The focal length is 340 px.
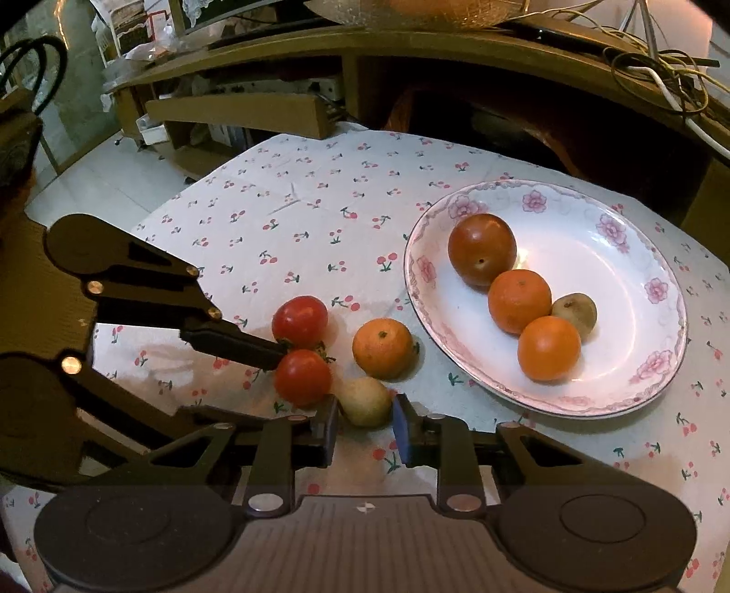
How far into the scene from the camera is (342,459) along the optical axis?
0.156 m

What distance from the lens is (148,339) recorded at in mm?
211

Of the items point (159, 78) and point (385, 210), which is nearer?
point (385, 210)

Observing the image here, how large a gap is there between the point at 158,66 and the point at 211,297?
1.009m

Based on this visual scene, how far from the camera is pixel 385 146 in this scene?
33.3 centimetres

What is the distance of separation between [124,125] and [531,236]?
165.9cm

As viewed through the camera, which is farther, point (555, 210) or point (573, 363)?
point (555, 210)

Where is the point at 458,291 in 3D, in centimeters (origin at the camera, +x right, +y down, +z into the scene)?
(5.4, -1.7, 19.5)

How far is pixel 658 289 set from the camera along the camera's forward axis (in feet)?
0.515

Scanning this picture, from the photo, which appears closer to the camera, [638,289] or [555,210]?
[638,289]

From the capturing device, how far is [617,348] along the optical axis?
157mm

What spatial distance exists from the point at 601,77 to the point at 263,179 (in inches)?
13.34

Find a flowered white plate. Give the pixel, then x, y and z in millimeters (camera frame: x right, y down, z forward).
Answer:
[657,365], at (153, 24, 129)

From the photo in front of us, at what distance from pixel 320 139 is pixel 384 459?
360 mm

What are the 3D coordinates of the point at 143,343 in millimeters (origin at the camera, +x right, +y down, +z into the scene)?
(-164, 17, 208)

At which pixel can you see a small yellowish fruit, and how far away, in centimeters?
(367, 402), 14.5 centimeters

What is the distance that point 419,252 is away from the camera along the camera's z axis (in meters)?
0.192

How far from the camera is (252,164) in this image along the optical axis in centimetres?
34.3

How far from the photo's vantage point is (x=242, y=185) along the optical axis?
0.314 meters
